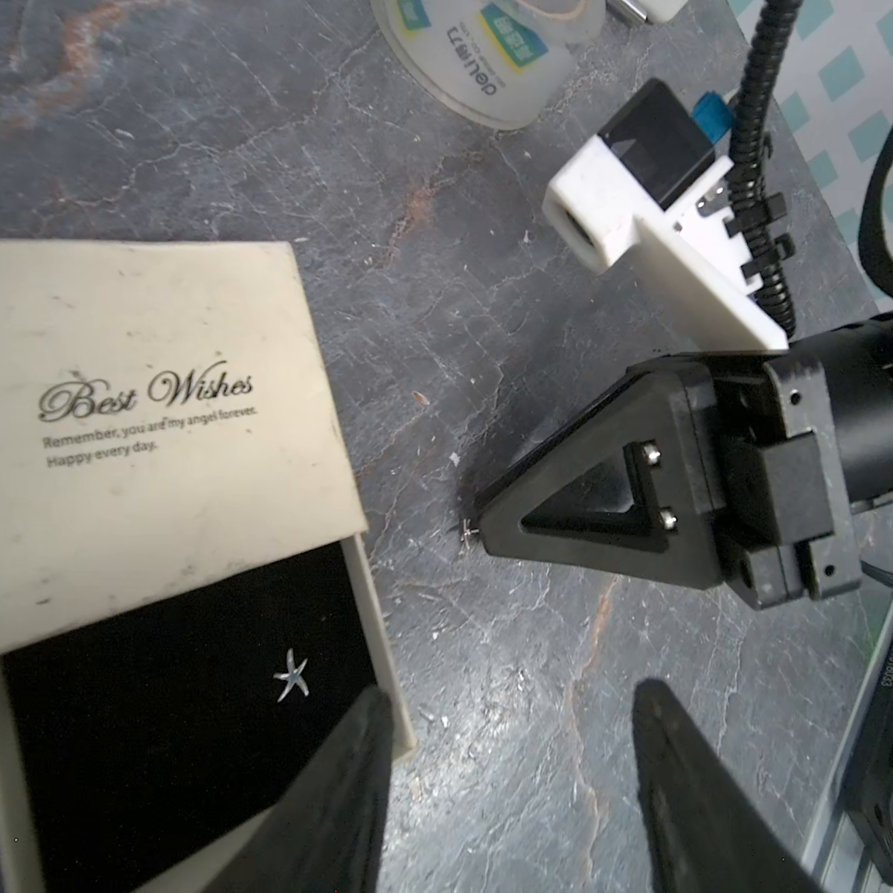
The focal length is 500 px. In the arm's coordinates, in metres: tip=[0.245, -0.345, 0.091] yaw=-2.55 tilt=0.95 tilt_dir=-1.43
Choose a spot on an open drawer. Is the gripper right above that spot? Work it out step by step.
Open drawer: at (152, 735)
Where the gripper would land: (380, 682)
Offset right in the picture ≈ -0.057 m
Offset up in the picture ≈ -0.006 m
Picture right, in the arm's axes = (cos(yaw), sin(yaw)) = (cos(-2.55), sin(-2.55)) = (-0.830, -0.558)
Picture up, in the arm's axes = (-sin(yaw), cos(yaw)) = (0.558, -0.830)
Move = offset right × picture right + offset up × picture up = -0.057 × (-0.830, -0.558) + (-0.006) × (0.558, -0.830) = (0.044, 0.037) m
Target = tip + move = (0.245, -0.345) + (0.044, 0.037) = (0.289, -0.308) m
Distance to move = √(0.044² + 0.037²) = 0.057 m
Lined up (within 0.02 m)? 0.057 ≥ 0.02, so no
